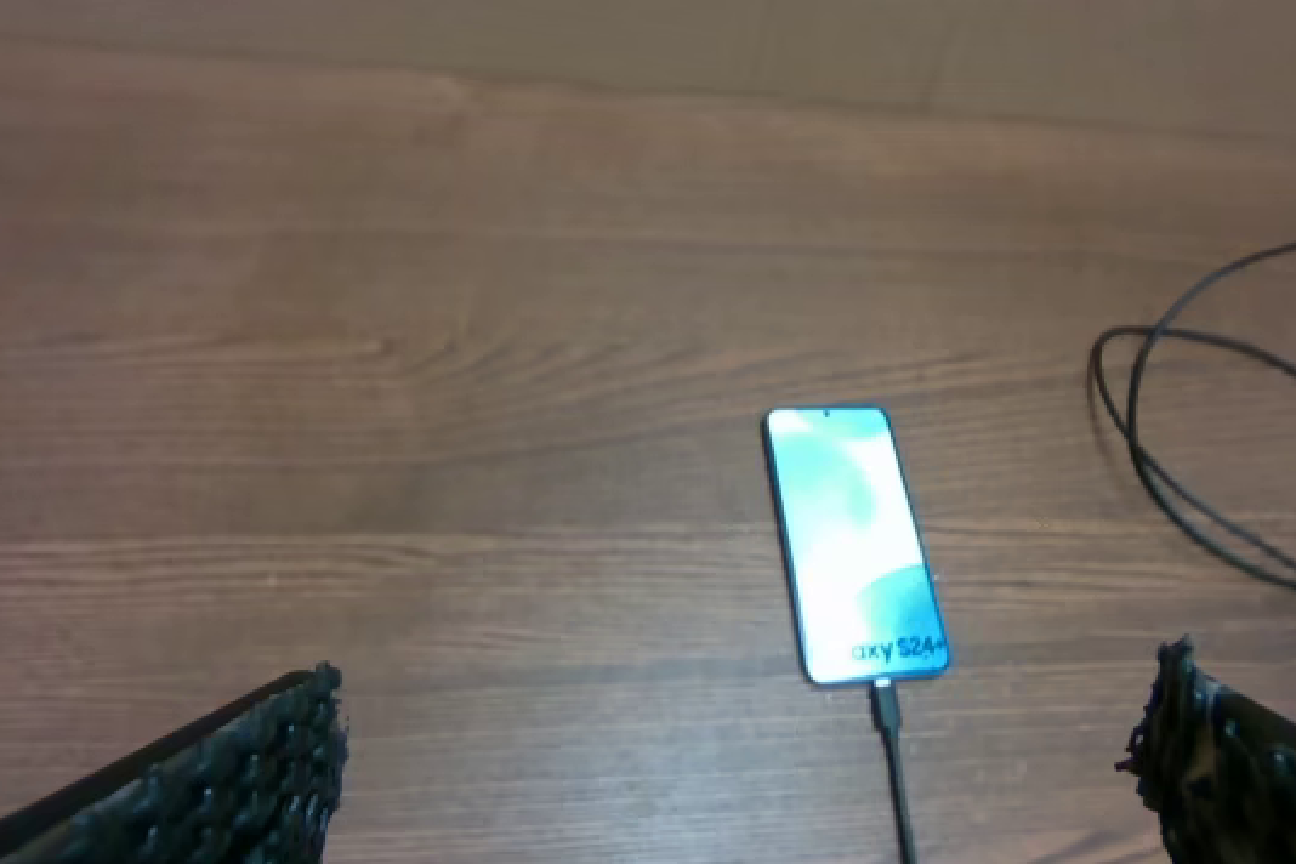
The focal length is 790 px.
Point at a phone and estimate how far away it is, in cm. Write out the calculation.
Location: (865, 595)
Opposite edges: (834, 409), (879, 677)
Size in pixels = sqrt((879 - 834)^2 + (677 - 409)^2) = 272 px
Actual size ≈ 15.4 cm
Distance from the camera = focal length * actual size / size in pixels = 790 * 15.4 / 272 = 44.7 cm
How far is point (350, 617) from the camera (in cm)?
36.9
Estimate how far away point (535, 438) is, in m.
0.436
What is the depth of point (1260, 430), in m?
0.522
